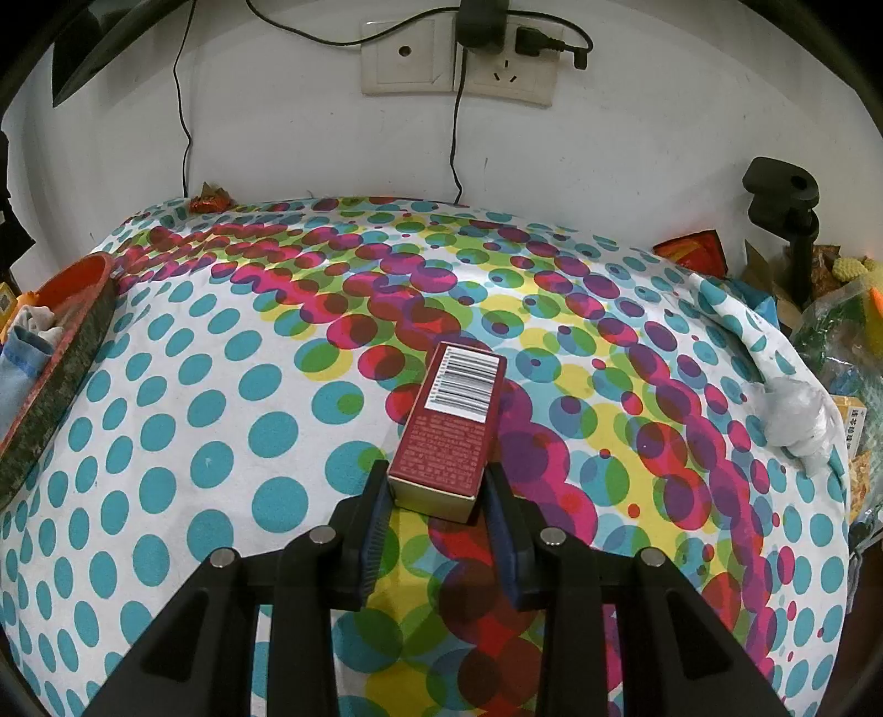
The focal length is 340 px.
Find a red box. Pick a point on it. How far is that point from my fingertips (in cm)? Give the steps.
Where the fingertips would meet: pixel (438, 473), depth ≈ 12.9 cm
Red box: pixel (440, 461), depth ≈ 10.1 cm
Ahead = object depth - fingertip depth = 10.1 - 12.9 = -2.8 cm
Right of the fingertips ≈ 0.0 cm
Down from the fingertips ≈ -1.2 cm
Total distance = sqrt(ahead^2 + right^2 + down^2) = sqrt((-2.8)^2 + 0.0^2 + (-1.2)^2) = 3.0 cm
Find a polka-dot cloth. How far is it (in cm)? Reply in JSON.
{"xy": [271, 340], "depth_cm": 17.7}
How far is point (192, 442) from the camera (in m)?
0.132
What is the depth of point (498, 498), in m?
0.090
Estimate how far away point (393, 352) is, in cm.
17.3
